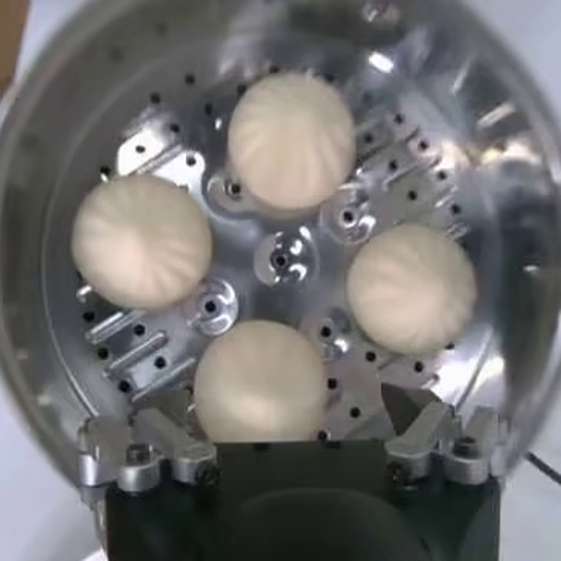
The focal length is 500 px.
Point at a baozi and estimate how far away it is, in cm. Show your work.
Pixel: (291, 141)
Edge pixels: (288, 210), (295, 71)
Size in pixels = sqrt((295 - 288)^2 + (210 - 71)^2) = 139 px
Physical size ≈ 7.5 cm
Depth = focal length * physical size / size in pixels = 500 * 7.5 / 139 = 27.0 cm
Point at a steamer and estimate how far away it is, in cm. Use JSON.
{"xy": [28, 198], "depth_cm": 26.3}
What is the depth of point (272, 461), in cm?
15.9
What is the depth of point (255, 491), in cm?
14.4
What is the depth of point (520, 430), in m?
0.24
